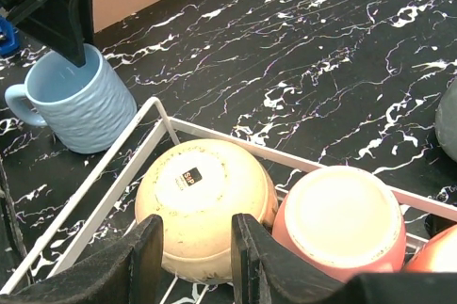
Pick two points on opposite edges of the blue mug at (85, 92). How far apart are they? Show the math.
Real span ≈ 9.1 cm
Endpoints: (49, 126), (112, 68)
Span in pixels = √((112 - 49)² + (126 - 68)²) = 86 px
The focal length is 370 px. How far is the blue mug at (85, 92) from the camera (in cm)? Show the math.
Depth = focal length · real span / span in pixels = 370 · 9.1 / 86 = 39.2 cm
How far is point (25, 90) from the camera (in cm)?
38.7
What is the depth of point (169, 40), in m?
0.516
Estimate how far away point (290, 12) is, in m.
0.495
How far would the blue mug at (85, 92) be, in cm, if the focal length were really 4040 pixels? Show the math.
Depth = focal length · real span / span in pixels = 4040 · 9.1 / 86 = 427.5 cm
